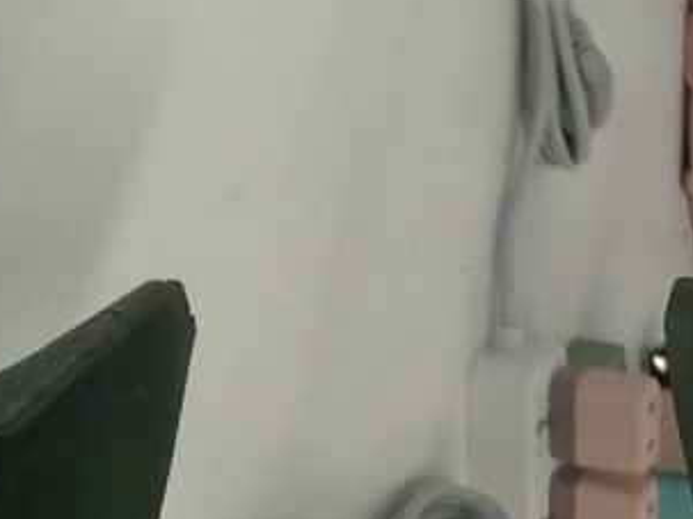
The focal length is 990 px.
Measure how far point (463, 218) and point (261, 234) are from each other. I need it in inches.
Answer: 5.7
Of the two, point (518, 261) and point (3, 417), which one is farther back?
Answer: point (518, 261)
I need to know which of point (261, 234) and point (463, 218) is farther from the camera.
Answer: point (463, 218)
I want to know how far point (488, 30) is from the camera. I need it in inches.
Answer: 17.3
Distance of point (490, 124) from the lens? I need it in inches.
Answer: 17.8
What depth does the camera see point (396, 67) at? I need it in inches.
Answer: 14.8
